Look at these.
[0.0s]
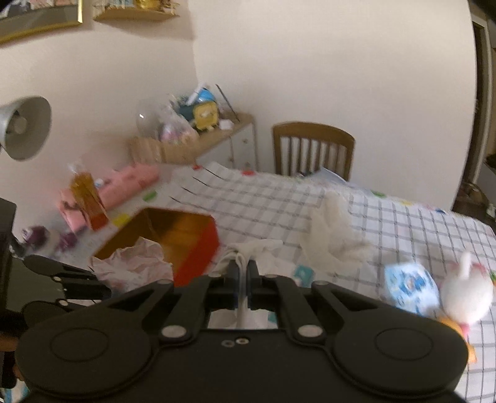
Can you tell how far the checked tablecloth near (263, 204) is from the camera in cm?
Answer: 54.6 centimeters
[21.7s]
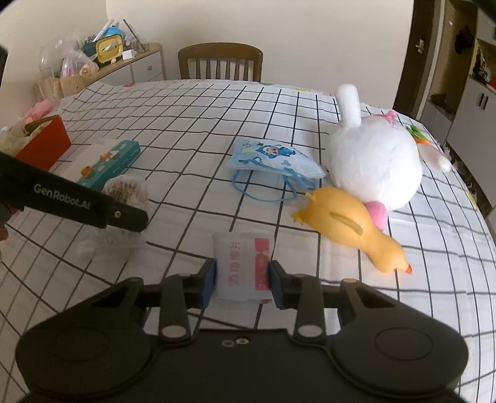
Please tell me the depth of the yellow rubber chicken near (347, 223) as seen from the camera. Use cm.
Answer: 16.6 centimeters
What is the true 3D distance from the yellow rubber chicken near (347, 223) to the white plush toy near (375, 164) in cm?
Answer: 6.0 centimeters
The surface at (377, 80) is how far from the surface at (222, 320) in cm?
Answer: 127.5 centimeters
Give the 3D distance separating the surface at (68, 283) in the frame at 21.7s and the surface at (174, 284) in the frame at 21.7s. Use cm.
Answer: 15.0 centimeters
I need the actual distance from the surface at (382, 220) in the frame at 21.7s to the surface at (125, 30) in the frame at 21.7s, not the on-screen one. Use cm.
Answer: 139.0 centimeters
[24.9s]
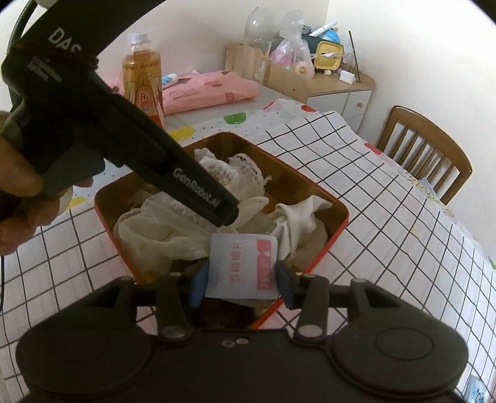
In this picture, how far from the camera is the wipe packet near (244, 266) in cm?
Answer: 13.1 centimeters
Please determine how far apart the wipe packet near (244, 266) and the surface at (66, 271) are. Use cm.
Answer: 20.1 centimeters
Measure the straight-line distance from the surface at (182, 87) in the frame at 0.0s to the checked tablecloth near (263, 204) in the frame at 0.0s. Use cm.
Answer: 97.0 centimeters
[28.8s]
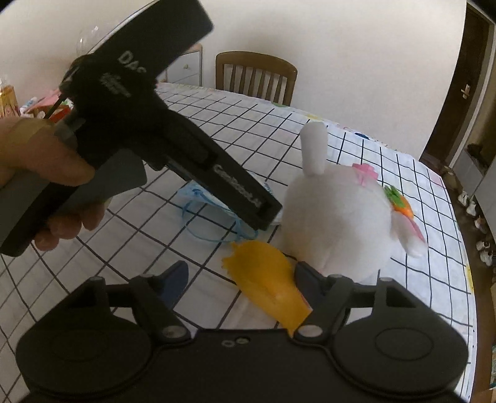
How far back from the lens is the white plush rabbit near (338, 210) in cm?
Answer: 14.8 centimeters
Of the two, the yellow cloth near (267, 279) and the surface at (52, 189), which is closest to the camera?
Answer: the surface at (52, 189)
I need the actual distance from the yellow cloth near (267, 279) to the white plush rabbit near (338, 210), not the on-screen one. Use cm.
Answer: 6.7 centimeters
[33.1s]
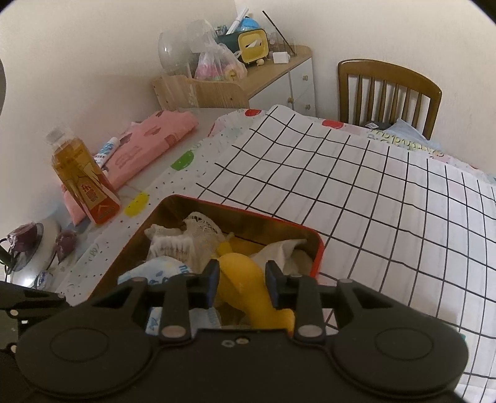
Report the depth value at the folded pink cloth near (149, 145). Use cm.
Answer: 44.9 centimeters
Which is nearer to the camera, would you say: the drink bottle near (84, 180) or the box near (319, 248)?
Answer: the box
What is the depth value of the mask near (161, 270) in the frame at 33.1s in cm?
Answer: 17.4 centimeters
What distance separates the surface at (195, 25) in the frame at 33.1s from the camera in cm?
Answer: 54.2 centimeters
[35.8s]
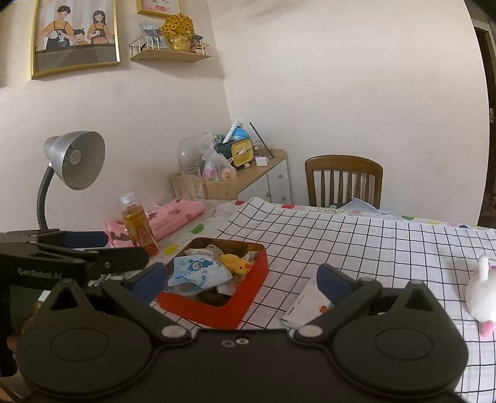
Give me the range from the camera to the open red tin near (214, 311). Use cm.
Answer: 33.4 centimeters
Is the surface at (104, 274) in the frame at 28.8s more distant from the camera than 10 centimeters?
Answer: yes
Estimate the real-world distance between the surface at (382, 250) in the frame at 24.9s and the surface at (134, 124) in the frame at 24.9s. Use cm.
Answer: 29.7 centimeters
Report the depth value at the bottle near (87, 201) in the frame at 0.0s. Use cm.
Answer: 47.4 centimeters
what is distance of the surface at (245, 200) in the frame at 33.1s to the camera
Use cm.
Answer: 31.7 centimeters
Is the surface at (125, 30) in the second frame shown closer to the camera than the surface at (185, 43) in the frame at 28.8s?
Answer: no
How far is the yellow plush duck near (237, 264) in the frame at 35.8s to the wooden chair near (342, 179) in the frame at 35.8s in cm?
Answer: 100.2 centimeters
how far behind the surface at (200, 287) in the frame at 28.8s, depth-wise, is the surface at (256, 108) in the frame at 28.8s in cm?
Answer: 26.1 centimeters
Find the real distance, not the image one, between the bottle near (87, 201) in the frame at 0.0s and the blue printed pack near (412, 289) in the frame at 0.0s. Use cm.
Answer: 69.3 centimeters
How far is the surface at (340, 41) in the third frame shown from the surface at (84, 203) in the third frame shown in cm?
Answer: 117.1 centimeters
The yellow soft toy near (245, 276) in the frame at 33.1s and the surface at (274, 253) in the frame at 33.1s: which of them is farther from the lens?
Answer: the surface at (274, 253) in the frame at 33.1s
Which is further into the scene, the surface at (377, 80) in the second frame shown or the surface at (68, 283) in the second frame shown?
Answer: the surface at (377, 80) in the second frame shown
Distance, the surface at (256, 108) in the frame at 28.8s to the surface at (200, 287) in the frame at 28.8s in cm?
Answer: 38.2 centimeters
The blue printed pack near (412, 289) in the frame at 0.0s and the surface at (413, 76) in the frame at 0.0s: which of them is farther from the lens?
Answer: the surface at (413, 76) in the frame at 0.0s
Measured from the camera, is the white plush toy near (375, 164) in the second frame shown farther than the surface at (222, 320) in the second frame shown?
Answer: yes
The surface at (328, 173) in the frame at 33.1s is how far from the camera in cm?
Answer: 32.0 centimeters
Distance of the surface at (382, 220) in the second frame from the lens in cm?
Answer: 17.6 centimeters
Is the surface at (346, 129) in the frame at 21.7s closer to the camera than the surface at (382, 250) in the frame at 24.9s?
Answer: yes
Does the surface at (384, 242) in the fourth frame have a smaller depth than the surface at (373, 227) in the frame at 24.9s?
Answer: yes
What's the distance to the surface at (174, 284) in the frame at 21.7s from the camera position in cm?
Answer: 8.5 centimeters
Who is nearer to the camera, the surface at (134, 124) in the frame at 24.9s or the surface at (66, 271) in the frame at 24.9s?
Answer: the surface at (134, 124) in the frame at 24.9s
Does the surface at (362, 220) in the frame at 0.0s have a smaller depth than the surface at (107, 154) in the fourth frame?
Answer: no
